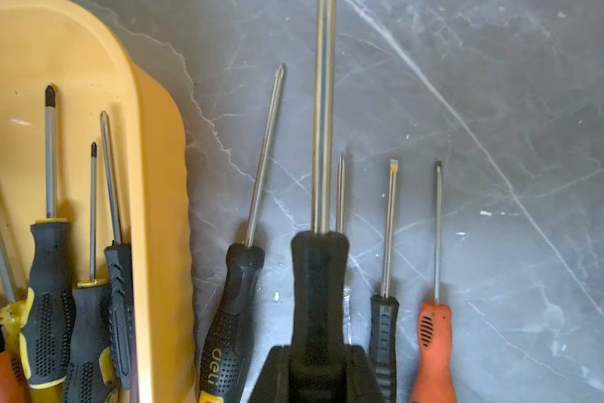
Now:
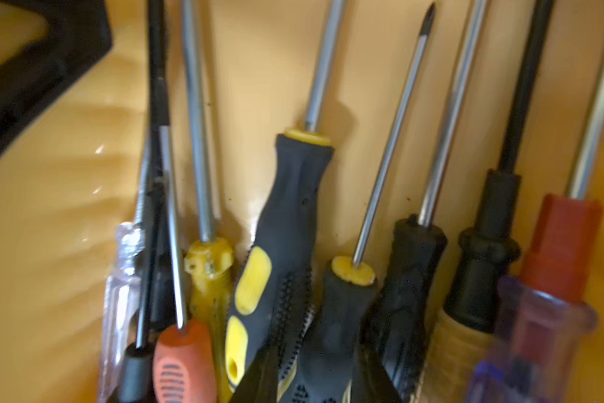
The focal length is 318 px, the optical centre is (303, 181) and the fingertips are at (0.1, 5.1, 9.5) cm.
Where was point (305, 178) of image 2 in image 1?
[48, 241]
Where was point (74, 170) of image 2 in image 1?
out of view
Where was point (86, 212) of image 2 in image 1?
out of view
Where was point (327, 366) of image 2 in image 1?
[80, 342]
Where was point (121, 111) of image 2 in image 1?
out of view
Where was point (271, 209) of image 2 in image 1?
[34, 264]
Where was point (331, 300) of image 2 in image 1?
[77, 302]
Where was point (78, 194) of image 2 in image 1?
out of view
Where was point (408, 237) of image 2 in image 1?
[107, 251]
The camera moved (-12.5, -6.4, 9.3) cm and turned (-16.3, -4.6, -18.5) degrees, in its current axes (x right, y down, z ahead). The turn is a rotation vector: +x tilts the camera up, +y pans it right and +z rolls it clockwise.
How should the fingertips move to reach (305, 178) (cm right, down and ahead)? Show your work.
Match in image 1: (48, 241)
Lens distortion: small
Corrected for the turn = (48, 241) rotated by (16.3, 4.6, 18.5) degrees = (91, 73)
Parallax in x = 91 - 305 = -214 px
Pixels from centre = 91 - 303 = -212 px
Depth = (focal length * move right - pixels from centre * move ahead) / parallax = (318 * (-12.5) - (-212) * 9.3) / (-214) = (-3975 - (-1971.6)) / (-214) = -2003.4 / (-214) = 9.4 cm
Right of the camera = (x - centre x) * depth / focal length = (305 - 303) * 9.4 / 318 = 0.1 cm
Down from the camera = (y - centre y) * depth / focal length = (178 - 181) * 9.4 / 318 = -0.1 cm
From the fingertips = (right, down, depth) - fingertips = (0.1, -0.1, 9.4) - (0.1, 5.1, 9.5) = (0.0, -5.2, -0.1) cm
Between the fingers? no
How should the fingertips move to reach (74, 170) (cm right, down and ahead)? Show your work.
Match in image 1: out of view, so can't triangulate
Depth by eye ≈ 9.6 cm
Right of the camera = (x - centre x) * depth / focal length = (74 - 303) * 9.6 / 318 = -6.9 cm
Down from the camera = (y - centre y) * depth / focal length = (170 - 181) * 9.6 / 318 = -0.3 cm
From the fingertips = (right, down, depth) - fingertips = (-6.9, -0.3, 9.6) - (0.1, 5.1, 9.5) = (-7.0, -5.4, 0.1) cm
Between the fingers? no
